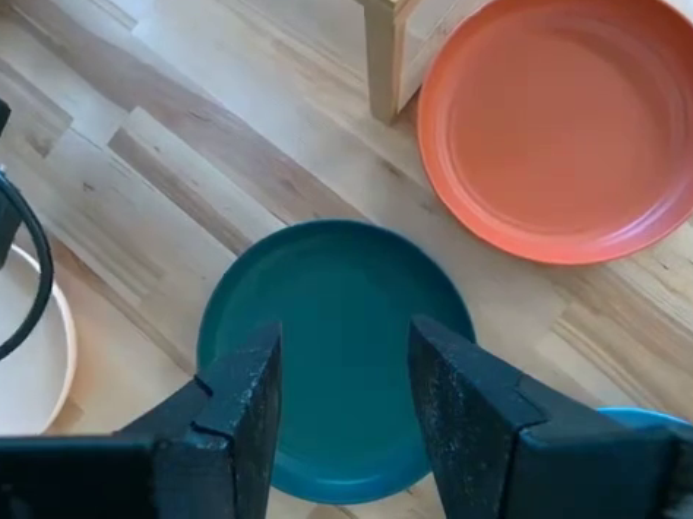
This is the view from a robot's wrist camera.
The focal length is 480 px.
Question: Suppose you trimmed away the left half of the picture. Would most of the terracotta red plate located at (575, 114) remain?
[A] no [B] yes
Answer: [B]

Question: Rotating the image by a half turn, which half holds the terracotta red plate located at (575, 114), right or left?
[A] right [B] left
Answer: [B]

